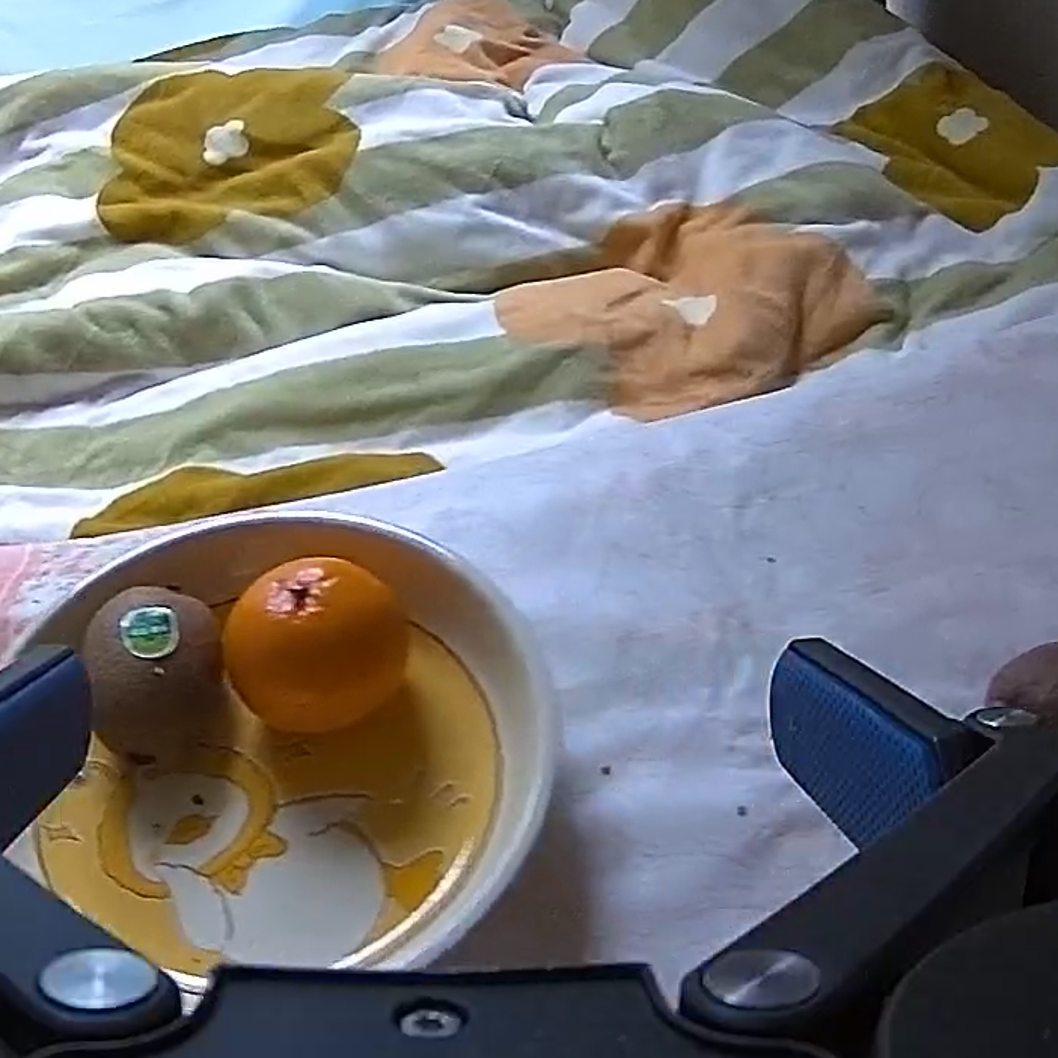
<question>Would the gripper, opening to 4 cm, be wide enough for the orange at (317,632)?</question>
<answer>No</answer>
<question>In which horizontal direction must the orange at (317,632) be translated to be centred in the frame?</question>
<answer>Right</answer>
